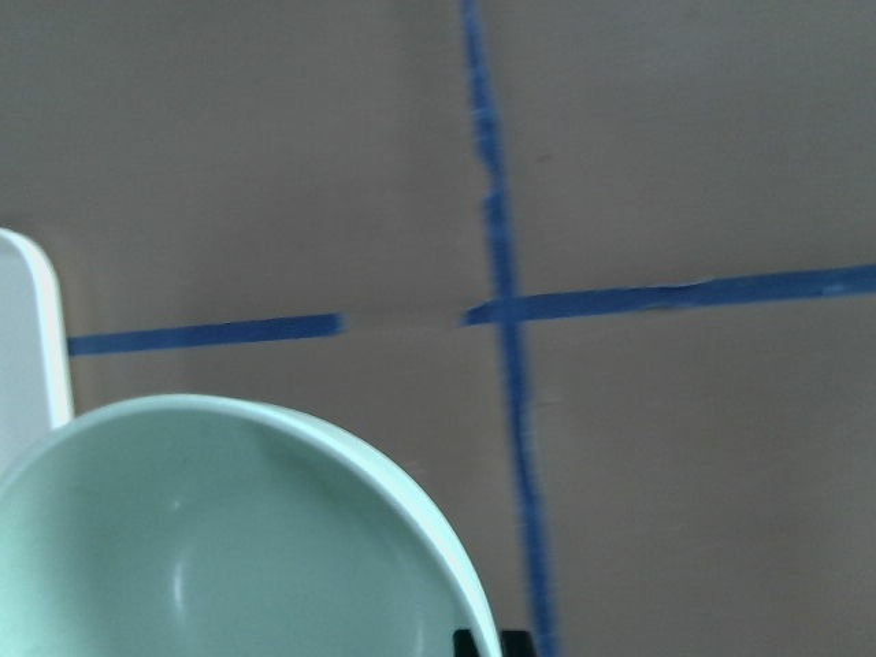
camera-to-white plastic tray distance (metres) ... 0.321
